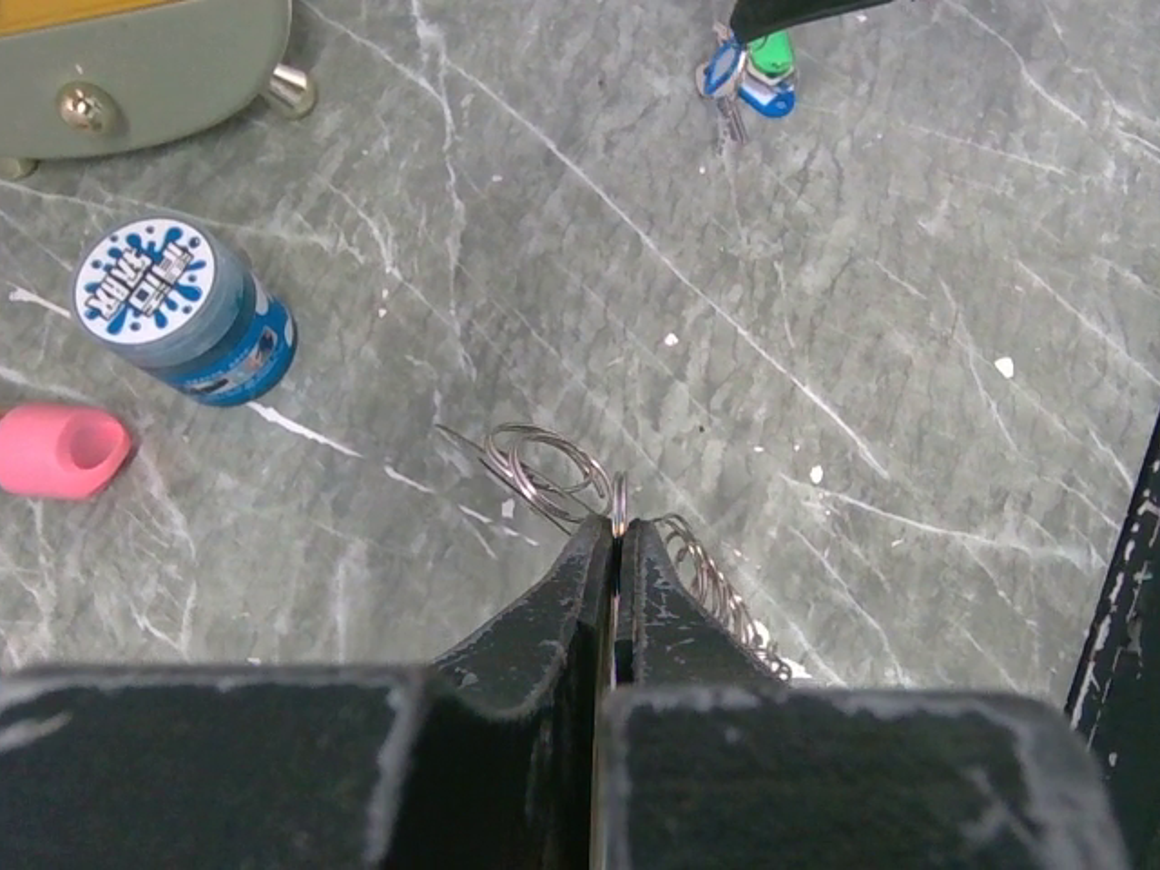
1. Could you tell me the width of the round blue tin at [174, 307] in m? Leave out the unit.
0.06
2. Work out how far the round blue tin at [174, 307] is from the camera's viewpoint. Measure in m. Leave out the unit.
0.32
